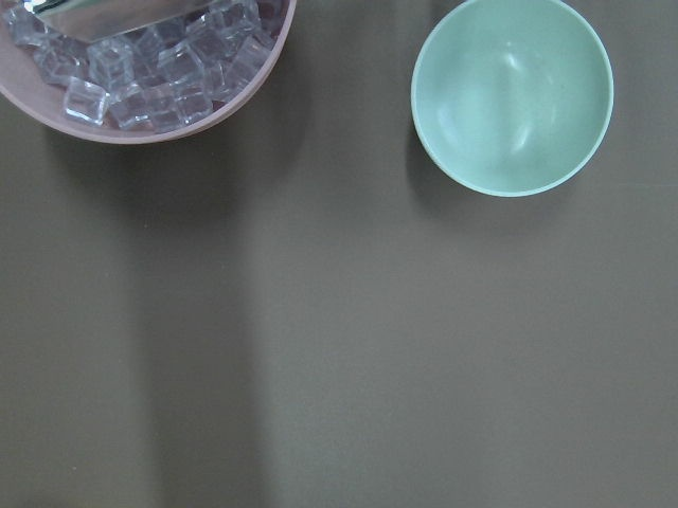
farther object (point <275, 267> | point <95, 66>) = point <275, 267>
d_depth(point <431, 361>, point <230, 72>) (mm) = 76
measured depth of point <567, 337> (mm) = 390
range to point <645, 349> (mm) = 392
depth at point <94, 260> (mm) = 377
